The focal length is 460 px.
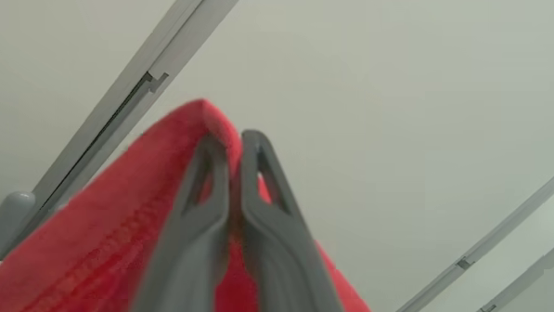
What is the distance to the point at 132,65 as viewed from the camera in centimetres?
58.3

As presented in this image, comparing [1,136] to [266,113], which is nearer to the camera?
[1,136]

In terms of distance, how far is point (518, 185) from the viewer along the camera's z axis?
1.176 meters

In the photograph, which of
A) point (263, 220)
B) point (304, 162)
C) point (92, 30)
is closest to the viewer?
point (263, 220)

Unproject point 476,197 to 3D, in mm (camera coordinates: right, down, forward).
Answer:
(479, 97, 1134)

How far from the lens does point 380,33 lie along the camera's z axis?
71.4 cm

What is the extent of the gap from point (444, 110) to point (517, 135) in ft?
0.875

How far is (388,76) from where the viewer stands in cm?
77.6

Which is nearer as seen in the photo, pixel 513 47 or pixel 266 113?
pixel 266 113

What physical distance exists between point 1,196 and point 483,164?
3.149ft

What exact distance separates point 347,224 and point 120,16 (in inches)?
25.64

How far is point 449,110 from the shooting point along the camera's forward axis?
895 mm

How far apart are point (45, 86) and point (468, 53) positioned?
2.285ft

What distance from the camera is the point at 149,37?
22.36 inches

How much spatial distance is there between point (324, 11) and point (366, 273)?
719 mm

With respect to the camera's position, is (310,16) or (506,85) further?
(506,85)

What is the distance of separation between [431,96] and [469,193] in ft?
1.208

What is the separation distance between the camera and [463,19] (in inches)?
30.21

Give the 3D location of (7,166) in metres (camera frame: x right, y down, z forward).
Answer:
(-0.369, 0.016, 0.598)

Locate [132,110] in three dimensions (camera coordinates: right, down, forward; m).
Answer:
(-0.205, -0.063, 0.627)

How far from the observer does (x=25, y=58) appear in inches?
20.43

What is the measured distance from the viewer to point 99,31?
53.6cm

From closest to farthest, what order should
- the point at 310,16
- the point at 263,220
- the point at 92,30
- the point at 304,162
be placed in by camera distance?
the point at 263,220
the point at 92,30
the point at 310,16
the point at 304,162
